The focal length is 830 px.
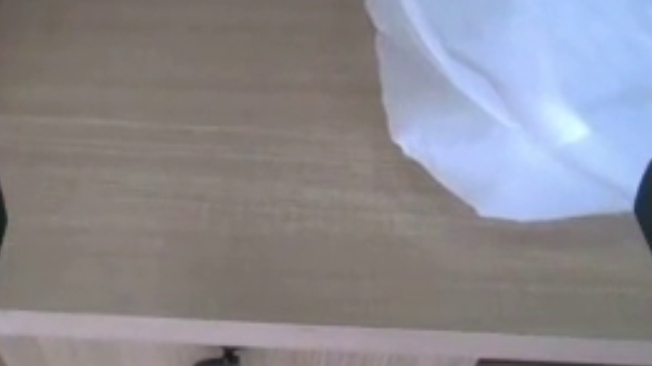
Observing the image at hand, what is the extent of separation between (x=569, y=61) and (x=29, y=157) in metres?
0.291

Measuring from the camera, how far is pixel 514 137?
17.05 inches

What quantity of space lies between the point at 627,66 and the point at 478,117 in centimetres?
7.3

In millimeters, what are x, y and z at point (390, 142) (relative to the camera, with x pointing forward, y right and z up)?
(494, 34, 22)

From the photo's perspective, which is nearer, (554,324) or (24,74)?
(554,324)

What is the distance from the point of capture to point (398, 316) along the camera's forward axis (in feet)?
1.395

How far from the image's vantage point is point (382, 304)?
429 mm

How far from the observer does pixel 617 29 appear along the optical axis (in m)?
0.424

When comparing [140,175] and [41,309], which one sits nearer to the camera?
[41,309]

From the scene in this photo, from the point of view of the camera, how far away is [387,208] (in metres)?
0.466

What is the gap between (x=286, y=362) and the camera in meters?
0.479

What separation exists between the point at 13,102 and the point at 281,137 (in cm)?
16.1

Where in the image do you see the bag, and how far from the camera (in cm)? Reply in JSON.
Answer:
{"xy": [519, 11], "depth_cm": 43.1}

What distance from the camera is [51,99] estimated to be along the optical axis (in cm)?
49.4

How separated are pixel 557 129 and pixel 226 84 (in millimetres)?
193

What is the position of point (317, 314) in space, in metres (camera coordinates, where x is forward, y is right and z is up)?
(0.422, -0.007, -0.067)

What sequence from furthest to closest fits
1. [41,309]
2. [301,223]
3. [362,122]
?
[362,122]
[301,223]
[41,309]

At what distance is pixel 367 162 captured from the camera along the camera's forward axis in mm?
483
